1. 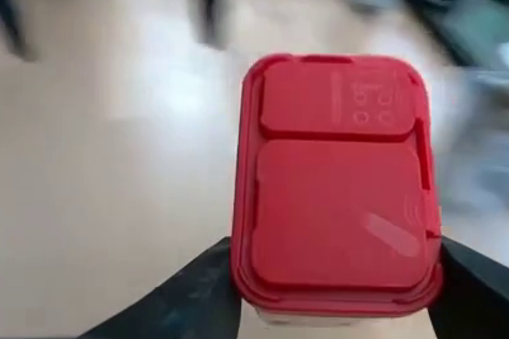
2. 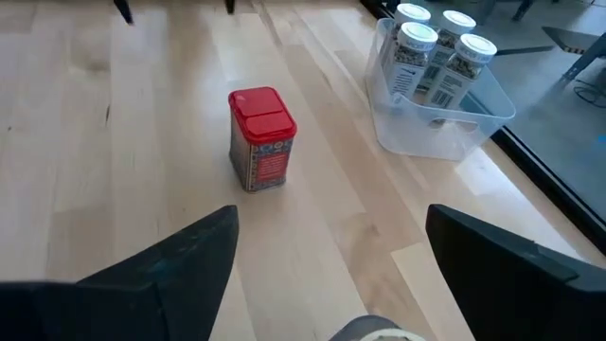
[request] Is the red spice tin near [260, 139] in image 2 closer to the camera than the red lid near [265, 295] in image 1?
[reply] No
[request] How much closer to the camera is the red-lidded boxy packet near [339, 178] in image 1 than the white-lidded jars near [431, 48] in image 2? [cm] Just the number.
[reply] 27.0
